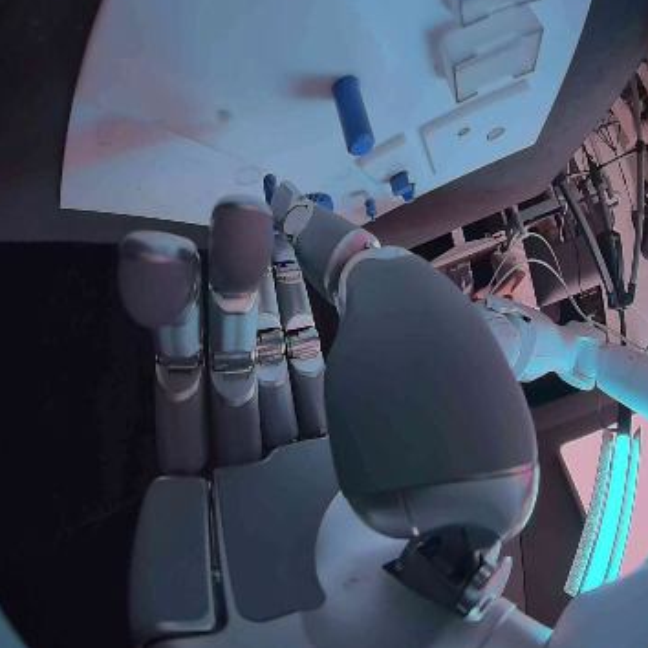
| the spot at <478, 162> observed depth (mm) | 262 |
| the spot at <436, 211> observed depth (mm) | 455 |
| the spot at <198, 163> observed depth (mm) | 160 |
